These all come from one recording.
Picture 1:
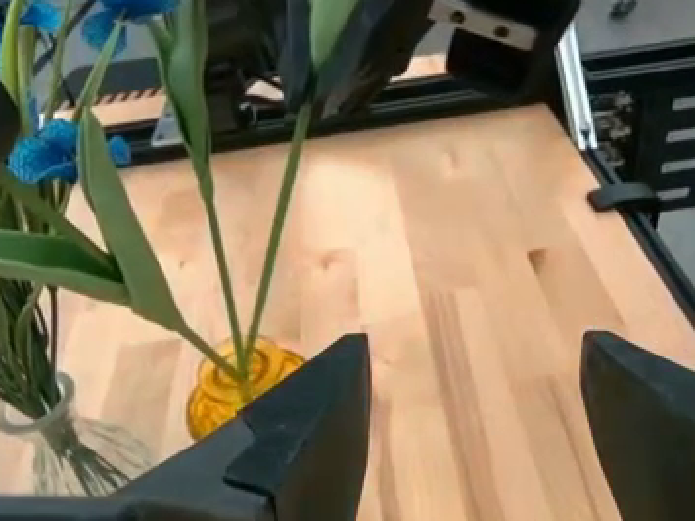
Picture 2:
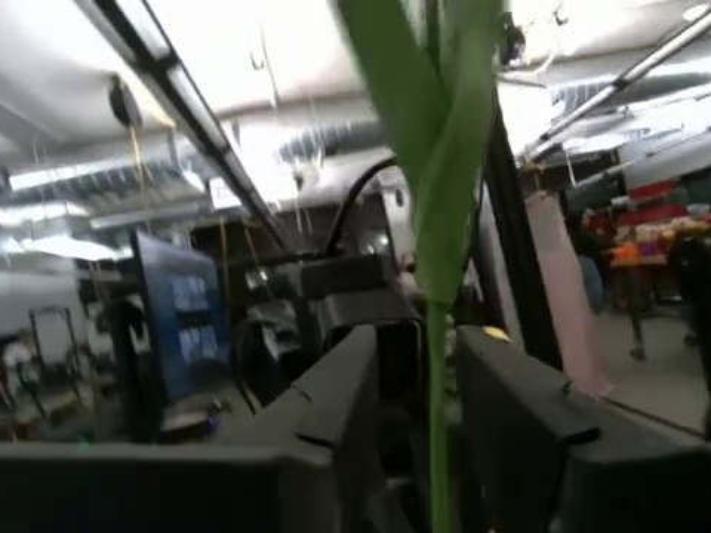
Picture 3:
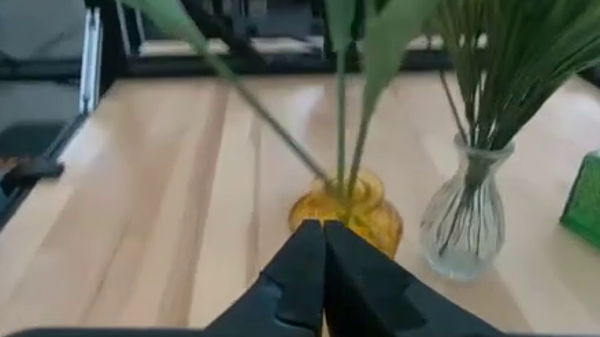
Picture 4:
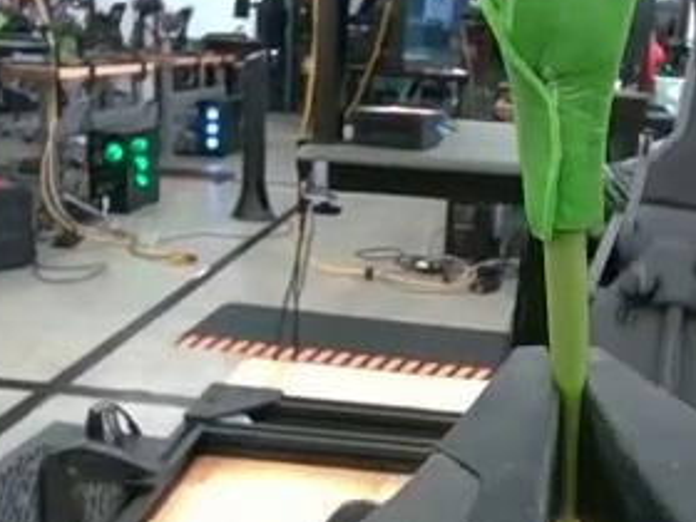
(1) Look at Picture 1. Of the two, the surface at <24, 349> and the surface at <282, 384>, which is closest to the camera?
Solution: When the surface at <24, 349> and the surface at <282, 384> are compared by distance to the camera, the closer is the surface at <282, 384>.
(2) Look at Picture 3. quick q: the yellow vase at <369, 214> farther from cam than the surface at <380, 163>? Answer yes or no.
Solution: No
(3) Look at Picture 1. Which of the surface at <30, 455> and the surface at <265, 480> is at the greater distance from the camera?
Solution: Looking at the surface at <30, 455> and the surface at <265, 480>, the one further back is the surface at <30, 455>.
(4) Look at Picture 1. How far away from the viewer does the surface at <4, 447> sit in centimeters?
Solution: The camera sees the surface at <4, 447> at a depth of 45.0 cm.
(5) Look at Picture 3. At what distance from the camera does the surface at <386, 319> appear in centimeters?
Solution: The distance from the camera to the surface at <386, 319> is 6.2 cm.
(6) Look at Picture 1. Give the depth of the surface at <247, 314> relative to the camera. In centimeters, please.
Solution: The distance from the camera to the surface at <247, 314> is 51.3 cm.
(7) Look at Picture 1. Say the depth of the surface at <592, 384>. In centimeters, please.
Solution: The depth at the surface at <592, 384> is 9.6 cm.
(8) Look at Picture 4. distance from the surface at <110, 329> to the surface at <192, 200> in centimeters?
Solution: Between the surface at <110, 329> and the surface at <192, 200>, the distance is 206.7 cm.
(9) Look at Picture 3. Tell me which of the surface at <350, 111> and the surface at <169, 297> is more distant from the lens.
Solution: For the surface at <350, 111> versus the surface at <169, 297>, the deeper object is the surface at <350, 111>.
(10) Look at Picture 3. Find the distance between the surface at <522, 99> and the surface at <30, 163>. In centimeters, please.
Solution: The direct distance between the surface at <522, 99> and the surface at <30, 163> works out to 47.4 cm.
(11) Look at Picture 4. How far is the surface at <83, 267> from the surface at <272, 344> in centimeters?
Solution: A string stretched from the surface at <83, 267> to the surface at <272, 344> would measure 128.2 cm.
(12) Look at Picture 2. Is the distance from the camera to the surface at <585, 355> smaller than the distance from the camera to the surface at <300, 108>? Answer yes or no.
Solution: Yes
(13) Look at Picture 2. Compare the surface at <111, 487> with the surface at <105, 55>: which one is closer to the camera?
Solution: Of the surface at <111, 487> and the surface at <105, 55>, the lower depth value goes to the surface at <111, 487>.
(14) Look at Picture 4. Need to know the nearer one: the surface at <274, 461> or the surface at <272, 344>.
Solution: The nearer to the camera, of the surface at <274, 461> and the surface at <272, 344>, is the surface at <274, 461>.
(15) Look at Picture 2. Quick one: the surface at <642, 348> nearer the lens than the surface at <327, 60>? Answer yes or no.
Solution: No
